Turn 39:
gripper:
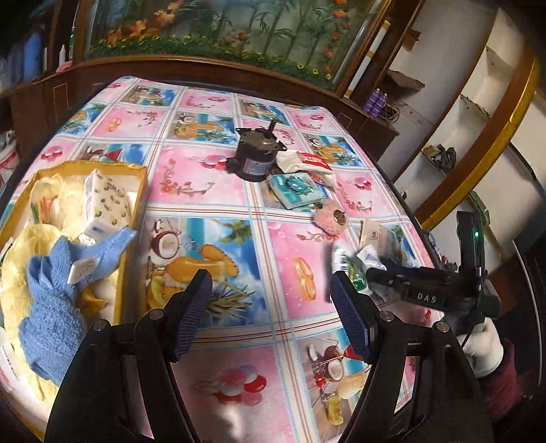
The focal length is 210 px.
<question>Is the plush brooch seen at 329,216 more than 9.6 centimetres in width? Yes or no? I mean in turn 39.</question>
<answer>no</answer>
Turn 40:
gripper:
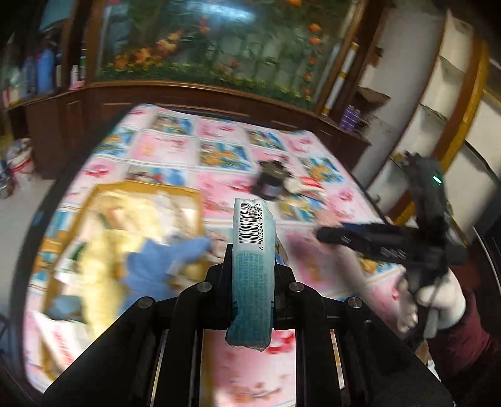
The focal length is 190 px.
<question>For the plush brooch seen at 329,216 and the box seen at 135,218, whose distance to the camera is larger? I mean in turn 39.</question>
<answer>the plush brooch</answer>
